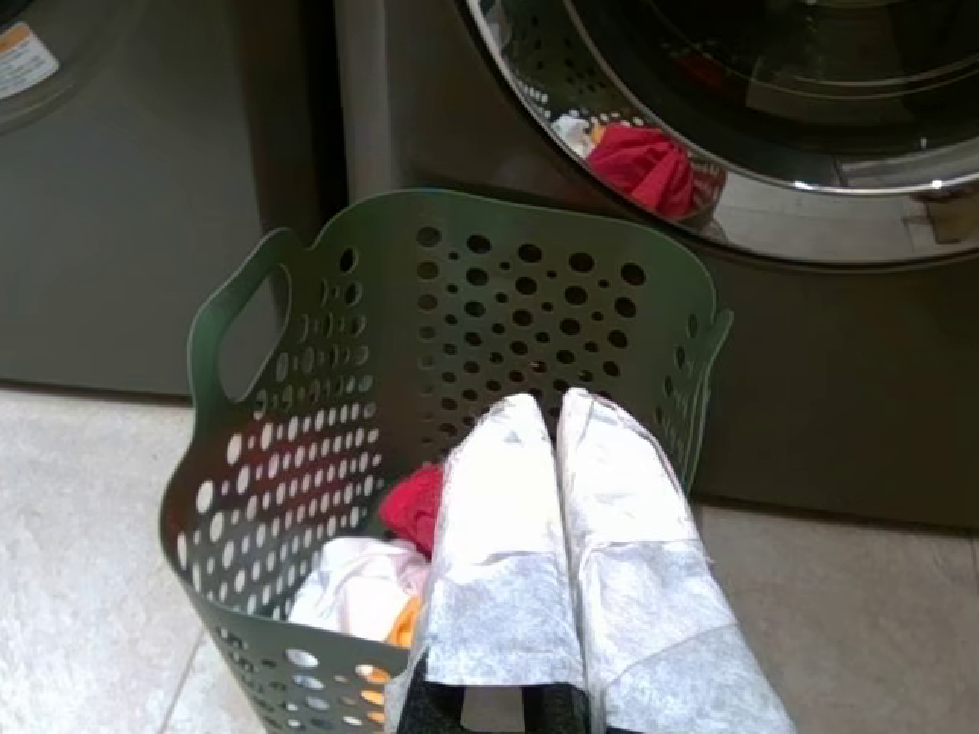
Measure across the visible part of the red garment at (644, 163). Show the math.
Physical size ≈ 7.6 cm
Edges: (602, 134), (692, 197)
Size in pixels = √((692 - 602)² + (197 - 134)²) = 110 px
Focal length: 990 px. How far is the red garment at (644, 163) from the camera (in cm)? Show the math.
Distance from the camera = focal length · physical size / size in pixels = 990 · 7.6 / 110 = 68.4 cm
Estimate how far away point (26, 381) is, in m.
0.983
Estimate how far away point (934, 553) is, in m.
0.907
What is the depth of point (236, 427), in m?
0.601
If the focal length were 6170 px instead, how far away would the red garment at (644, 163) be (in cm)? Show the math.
Distance from the camera = focal length · physical size / size in pixels = 6170 · 7.6 / 110 = 426.3 cm
